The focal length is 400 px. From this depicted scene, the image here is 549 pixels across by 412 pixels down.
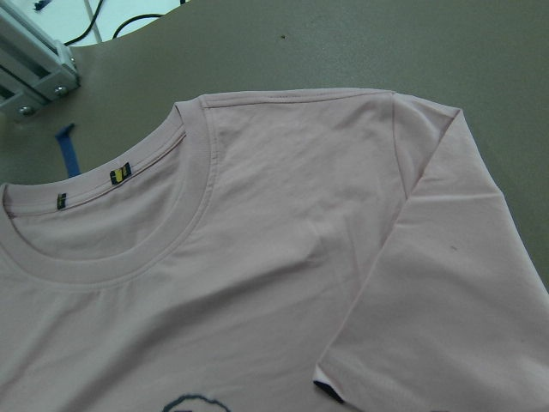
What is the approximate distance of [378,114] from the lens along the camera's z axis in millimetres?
256

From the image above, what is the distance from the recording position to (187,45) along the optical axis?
0.31m

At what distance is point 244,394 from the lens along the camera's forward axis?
0.23m

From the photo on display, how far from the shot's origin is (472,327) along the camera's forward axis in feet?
0.68

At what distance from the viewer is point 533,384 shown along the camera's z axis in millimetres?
191

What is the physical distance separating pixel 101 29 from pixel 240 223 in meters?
0.38

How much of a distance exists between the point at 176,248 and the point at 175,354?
6.6 centimetres

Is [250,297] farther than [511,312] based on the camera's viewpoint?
Yes

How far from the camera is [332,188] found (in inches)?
9.81

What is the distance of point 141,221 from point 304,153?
0.399 ft

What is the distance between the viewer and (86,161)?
0.30m

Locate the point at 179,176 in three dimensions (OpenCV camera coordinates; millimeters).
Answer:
(-67, -20, 277)

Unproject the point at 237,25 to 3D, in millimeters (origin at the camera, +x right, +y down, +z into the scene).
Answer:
(-30, -138, 306)

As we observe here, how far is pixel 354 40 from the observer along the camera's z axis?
0.913 ft

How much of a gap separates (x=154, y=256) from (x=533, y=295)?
0.725 ft

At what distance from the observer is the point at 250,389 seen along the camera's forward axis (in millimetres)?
226

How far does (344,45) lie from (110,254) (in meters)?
0.22

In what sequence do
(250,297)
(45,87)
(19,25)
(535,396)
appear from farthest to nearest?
(45,87) → (19,25) → (250,297) → (535,396)

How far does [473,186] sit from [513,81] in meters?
0.07

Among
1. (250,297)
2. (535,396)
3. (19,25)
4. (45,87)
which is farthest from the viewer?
(45,87)

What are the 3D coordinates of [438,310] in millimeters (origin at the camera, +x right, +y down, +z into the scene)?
(87, 57, 213)

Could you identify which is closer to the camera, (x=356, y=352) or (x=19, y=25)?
(x=356, y=352)
